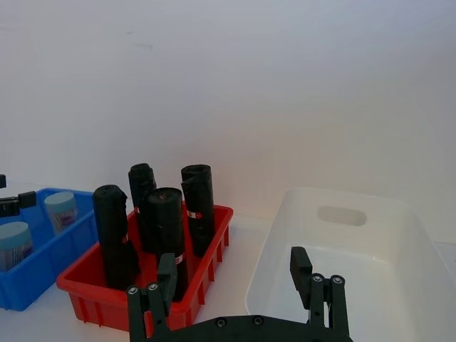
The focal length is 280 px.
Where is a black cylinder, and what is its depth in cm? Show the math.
Position in the image: (197, 176)
Endpoints: (187, 211), (213, 209)
Size in pixels = sqrt((213 - 187)**2 + (211 - 209)**2) = 26 px
Actual size ~ 4.2 cm
Distance = focal length * actual size / size in pixels = 280 * 4.2 / 26 = 45.2 cm
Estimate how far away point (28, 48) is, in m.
0.619
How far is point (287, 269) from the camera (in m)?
0.457
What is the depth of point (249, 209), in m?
0.620
